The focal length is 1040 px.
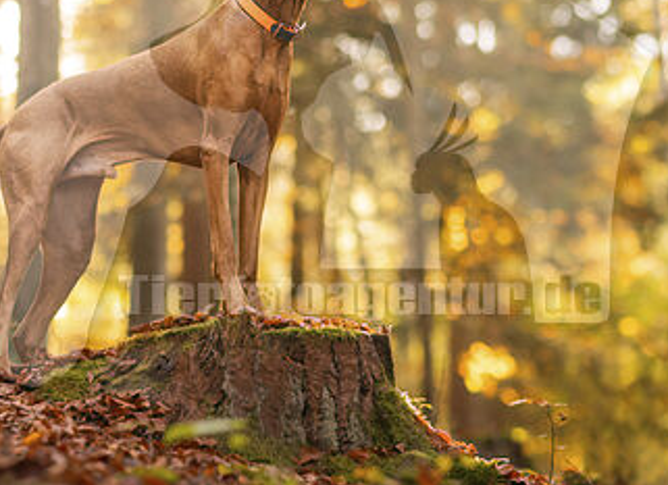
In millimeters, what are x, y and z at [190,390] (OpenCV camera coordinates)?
(-810, 830, 5865)

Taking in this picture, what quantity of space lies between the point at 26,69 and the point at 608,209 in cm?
1109

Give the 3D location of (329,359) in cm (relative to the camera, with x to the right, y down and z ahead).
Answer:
(-3, 66, 599)

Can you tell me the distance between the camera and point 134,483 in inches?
168

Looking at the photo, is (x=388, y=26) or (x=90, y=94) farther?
(x=388, y=26)

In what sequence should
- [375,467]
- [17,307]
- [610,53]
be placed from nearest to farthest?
[375,467]
[17,307]
[610,53]

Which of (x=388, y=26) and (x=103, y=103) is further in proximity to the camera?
(x=388, y=26)

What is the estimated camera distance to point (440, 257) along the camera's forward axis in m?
15.2

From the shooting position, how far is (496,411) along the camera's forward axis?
16.9 meters

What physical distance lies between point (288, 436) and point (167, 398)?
71 cm

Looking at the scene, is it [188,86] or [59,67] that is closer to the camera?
[188,86]

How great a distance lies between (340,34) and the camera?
11499 millimetres

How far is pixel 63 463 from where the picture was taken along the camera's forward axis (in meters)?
4.24

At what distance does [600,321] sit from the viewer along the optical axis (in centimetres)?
1707

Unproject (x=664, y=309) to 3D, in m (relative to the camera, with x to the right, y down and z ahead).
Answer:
(7.33, 1.46, 23.67)

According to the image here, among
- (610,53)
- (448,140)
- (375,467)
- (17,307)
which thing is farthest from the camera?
(610,53)

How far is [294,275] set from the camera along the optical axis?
1403 centimetres

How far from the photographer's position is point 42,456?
4331 millimetres

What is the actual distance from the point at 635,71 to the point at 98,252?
9.14 meters

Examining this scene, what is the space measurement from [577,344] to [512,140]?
3.73 metres

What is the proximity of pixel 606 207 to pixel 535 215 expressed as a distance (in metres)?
1.30

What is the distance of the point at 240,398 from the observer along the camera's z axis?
5.79 meters

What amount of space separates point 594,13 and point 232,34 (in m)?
11.3
